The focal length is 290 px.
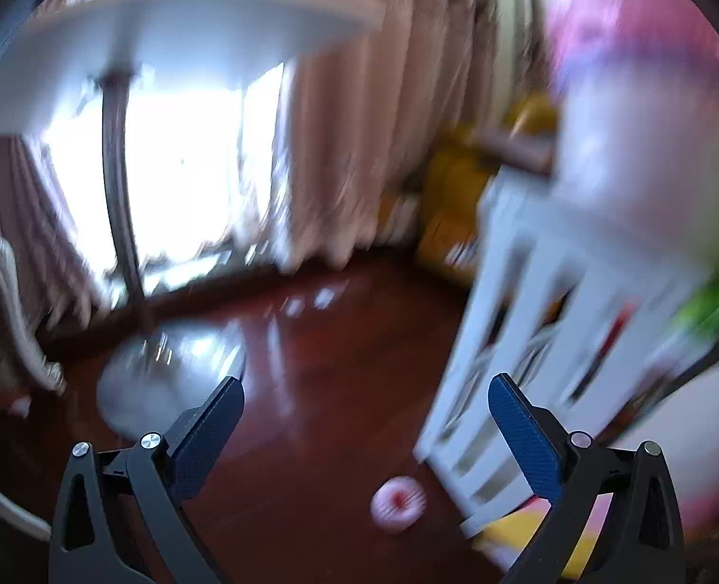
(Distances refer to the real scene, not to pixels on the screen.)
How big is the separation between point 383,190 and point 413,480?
1.058m

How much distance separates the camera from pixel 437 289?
1056mm

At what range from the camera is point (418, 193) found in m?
1.227

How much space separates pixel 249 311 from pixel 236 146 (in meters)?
0.547

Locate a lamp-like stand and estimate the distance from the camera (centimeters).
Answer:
[121, 221], 38.2 centimeters

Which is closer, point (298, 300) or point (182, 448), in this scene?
point (182, 448)

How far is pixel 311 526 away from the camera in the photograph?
14.07 inches

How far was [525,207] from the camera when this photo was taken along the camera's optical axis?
0.785 ft

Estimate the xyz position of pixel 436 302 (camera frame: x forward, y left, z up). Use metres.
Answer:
(0.972, -0.261, -0.036)

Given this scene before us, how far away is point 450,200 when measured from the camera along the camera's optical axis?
1.040 metres

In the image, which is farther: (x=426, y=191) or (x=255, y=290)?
(x=426, y=191)

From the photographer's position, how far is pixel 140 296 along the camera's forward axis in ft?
1.567

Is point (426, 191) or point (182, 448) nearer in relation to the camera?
point (182, 448)

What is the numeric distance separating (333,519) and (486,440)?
0.276 metres

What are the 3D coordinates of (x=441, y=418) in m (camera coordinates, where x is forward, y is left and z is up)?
(0.424, -0.130, -0.201)

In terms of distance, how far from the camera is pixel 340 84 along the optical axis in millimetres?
767

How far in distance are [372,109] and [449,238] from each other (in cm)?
55.2

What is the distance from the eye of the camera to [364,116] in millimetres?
888
